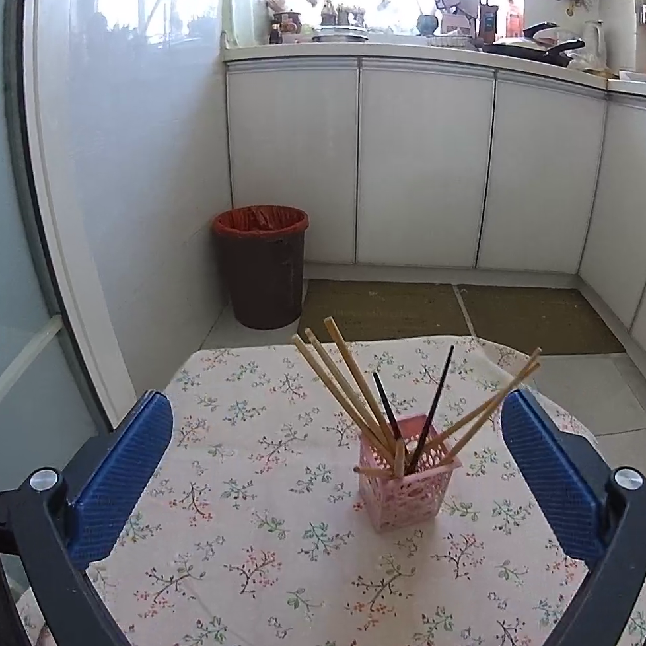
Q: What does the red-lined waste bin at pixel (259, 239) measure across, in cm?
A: About 22.9 cm
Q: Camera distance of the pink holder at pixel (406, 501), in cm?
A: About 33.7 cm
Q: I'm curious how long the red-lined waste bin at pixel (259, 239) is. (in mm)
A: About 368 mm
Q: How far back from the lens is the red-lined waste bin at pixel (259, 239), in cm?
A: About 100.3 cm
